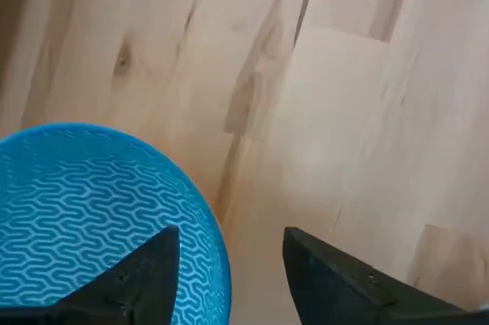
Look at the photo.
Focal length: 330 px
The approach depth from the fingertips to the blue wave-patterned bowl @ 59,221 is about 1.3 in.
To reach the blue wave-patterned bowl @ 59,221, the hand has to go left.
